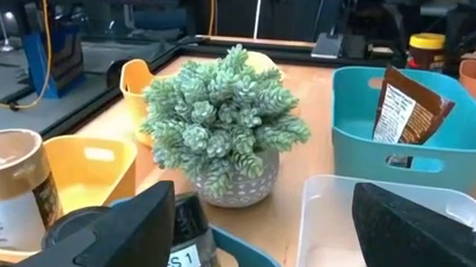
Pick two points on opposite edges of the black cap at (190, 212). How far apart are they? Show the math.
Actual span ≈ 2.6 cm
Opposite edges: (190, 192), (190, 239)
Span in pixels = 239 − 192 = 47 px
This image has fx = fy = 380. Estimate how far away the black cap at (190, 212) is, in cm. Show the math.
Distance from the camera = focal length × actual span / span in pixels = 380 × 2.6 / 47 = 21.0 cm
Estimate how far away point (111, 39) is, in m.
3.76
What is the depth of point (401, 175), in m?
0.34
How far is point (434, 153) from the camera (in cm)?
32.2
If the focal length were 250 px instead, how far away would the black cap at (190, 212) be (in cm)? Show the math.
Distance from the camera = focal length × actual span / span in pixels = 250 × 2.6 / 47 = 13.8 cm
